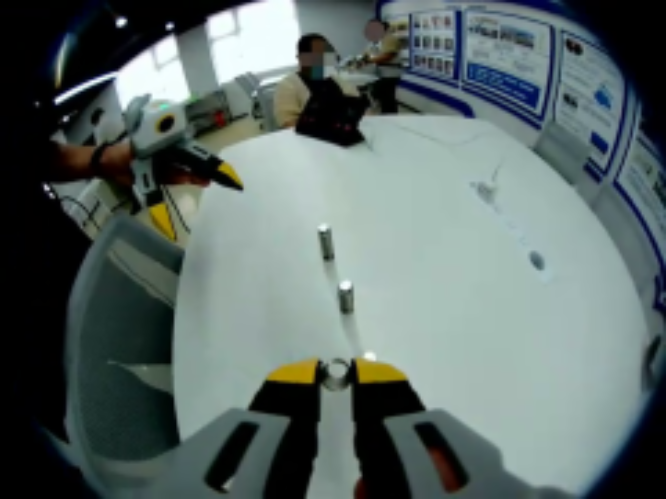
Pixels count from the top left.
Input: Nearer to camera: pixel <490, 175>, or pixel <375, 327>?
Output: pixel <375, 327>
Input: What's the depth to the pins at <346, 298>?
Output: 217 mm
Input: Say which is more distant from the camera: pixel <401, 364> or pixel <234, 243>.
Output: pixel <234, 243>
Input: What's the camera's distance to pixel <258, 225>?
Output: 351 mm
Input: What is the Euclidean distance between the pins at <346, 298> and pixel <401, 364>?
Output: 95 mm
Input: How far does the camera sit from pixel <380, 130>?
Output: 568 mm
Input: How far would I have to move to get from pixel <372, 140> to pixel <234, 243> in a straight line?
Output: 433 mm
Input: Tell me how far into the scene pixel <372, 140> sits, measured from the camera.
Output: 520 mm
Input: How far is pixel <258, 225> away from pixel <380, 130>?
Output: 471 mm
